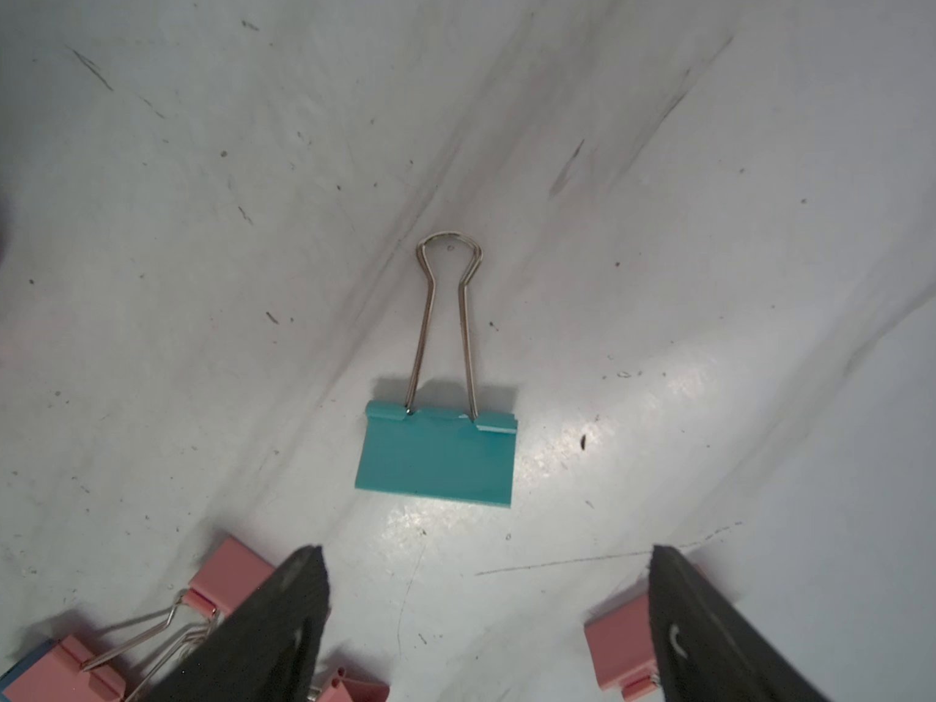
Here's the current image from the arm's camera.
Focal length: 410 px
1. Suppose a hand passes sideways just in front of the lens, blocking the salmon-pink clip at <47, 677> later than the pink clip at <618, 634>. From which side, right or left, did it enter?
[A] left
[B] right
B
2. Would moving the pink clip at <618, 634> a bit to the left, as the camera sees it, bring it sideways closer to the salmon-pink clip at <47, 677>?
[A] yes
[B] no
A
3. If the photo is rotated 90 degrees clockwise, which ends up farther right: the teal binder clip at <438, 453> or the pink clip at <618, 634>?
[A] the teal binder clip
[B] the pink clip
A
